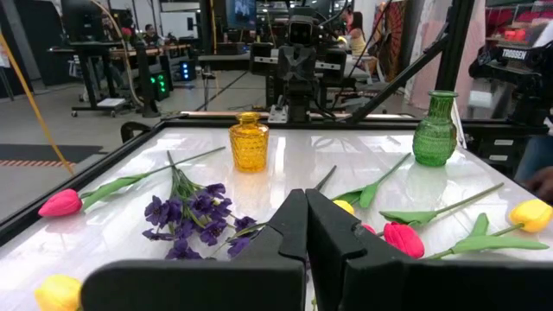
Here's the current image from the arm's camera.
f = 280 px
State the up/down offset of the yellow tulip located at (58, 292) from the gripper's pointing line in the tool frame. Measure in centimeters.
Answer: down by 13.1
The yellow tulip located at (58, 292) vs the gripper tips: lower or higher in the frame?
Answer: lower
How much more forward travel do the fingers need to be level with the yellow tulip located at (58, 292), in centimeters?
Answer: 8.4
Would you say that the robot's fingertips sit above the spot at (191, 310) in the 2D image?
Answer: yes
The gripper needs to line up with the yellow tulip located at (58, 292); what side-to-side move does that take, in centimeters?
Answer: left by 19.7
